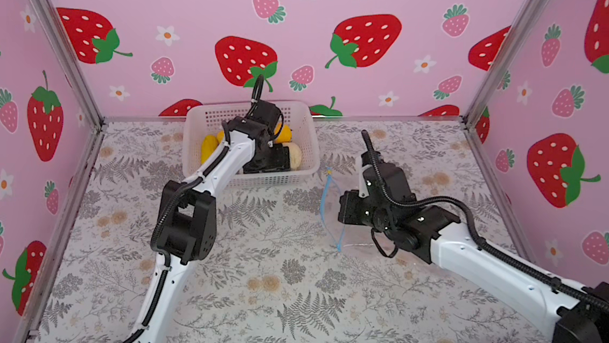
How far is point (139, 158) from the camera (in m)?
1.146
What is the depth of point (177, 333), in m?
0.839
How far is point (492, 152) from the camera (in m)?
1.178
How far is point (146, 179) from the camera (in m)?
1.099
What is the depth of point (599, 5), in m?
0.794
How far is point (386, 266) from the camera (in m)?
0.936
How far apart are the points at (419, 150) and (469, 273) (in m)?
0.670
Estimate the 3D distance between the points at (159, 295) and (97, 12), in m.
0.732
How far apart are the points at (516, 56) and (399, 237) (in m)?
0.759
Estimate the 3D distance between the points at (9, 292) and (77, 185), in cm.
35.3
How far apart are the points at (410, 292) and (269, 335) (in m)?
0.333
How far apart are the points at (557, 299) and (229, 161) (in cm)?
51.2
